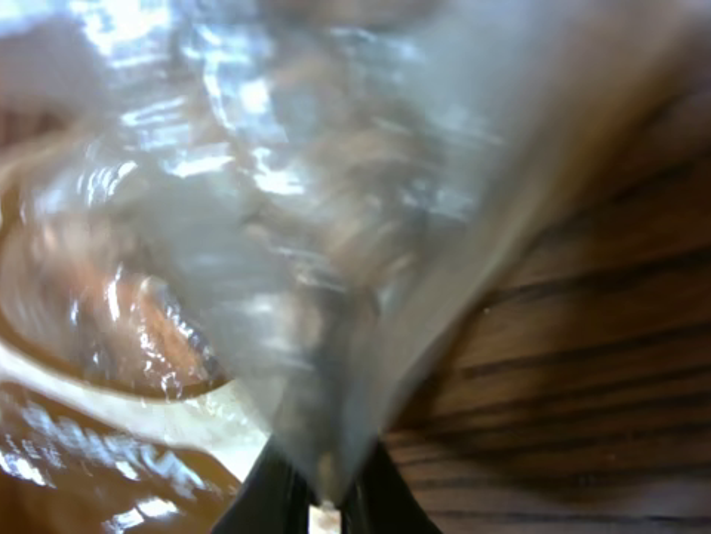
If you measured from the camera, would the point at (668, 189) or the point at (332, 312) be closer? point at (668, 189)
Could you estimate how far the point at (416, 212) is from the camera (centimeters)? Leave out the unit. 9.8
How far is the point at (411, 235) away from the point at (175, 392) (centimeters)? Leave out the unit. 8.2
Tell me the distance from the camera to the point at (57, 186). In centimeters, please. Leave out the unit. 14.9
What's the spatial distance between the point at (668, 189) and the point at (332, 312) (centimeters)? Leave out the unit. 6.6
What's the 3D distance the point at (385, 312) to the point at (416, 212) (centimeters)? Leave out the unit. 2.2
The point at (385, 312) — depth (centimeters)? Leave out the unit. 10.4
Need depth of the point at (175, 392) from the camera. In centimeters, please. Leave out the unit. 13.2
